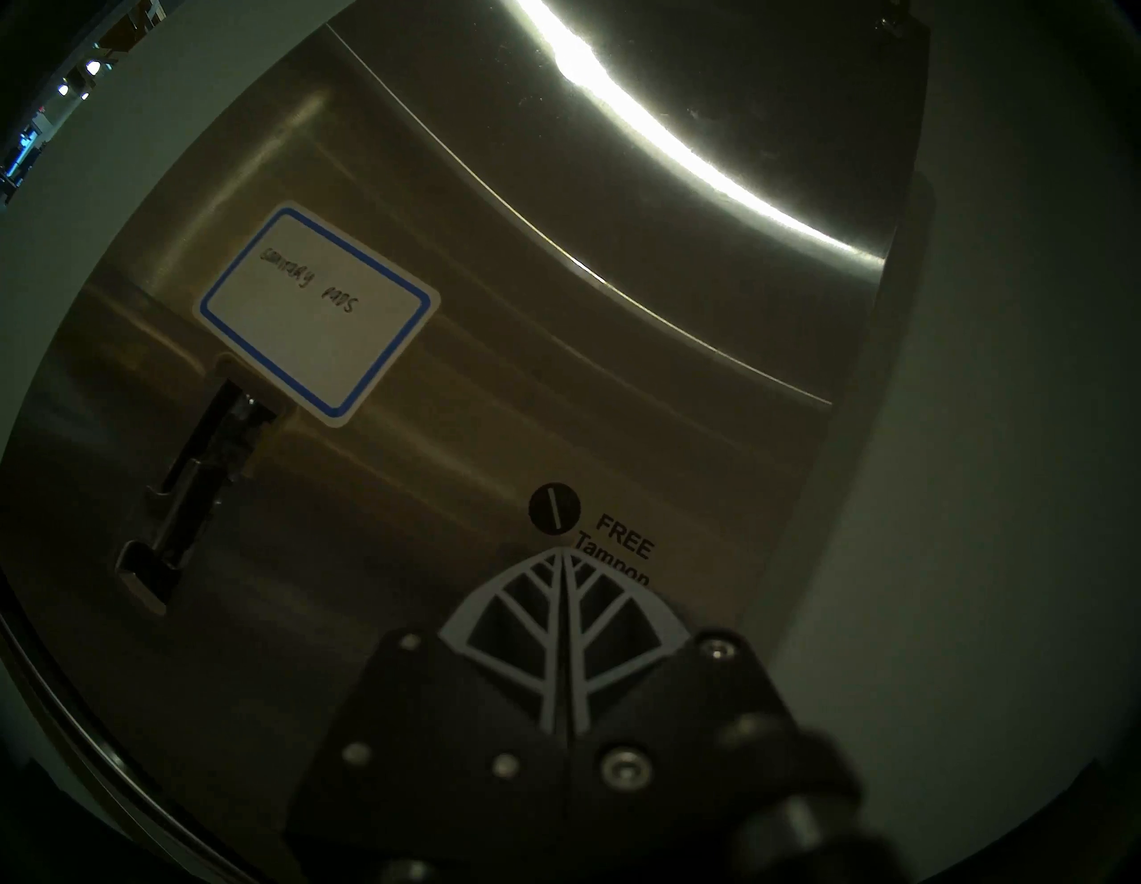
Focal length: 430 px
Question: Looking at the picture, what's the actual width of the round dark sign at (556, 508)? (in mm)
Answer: I'd estimate 19 millimetres.

